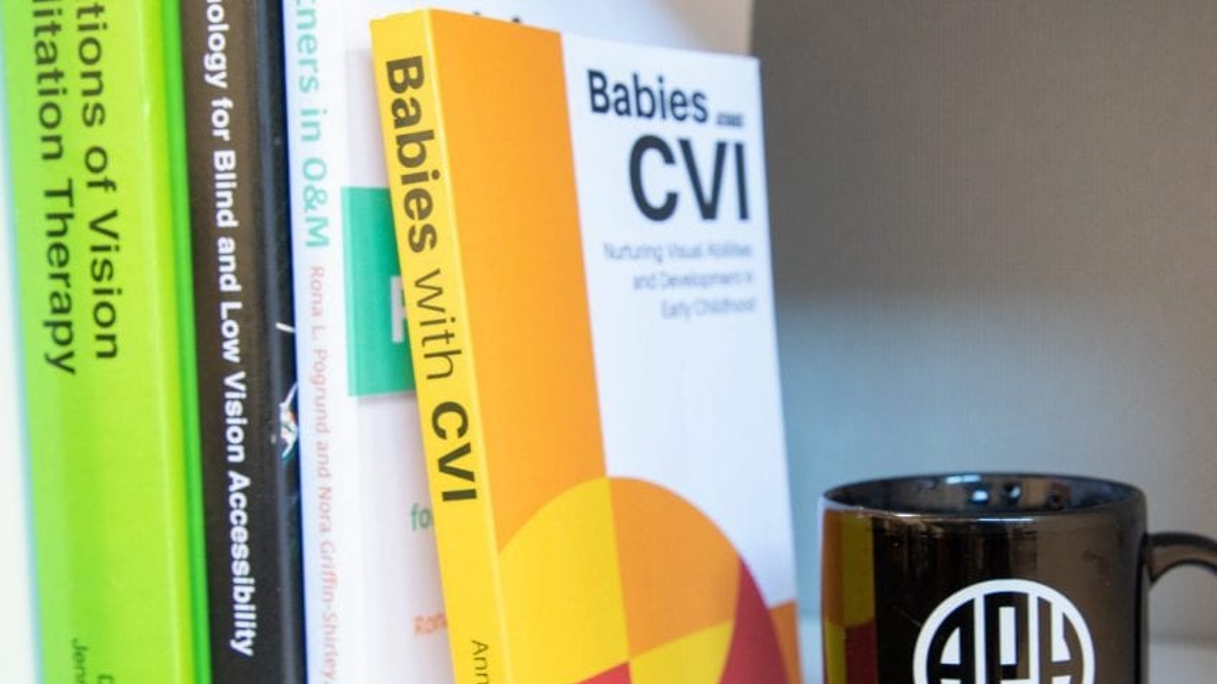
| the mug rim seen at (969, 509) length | 8.3 cm |
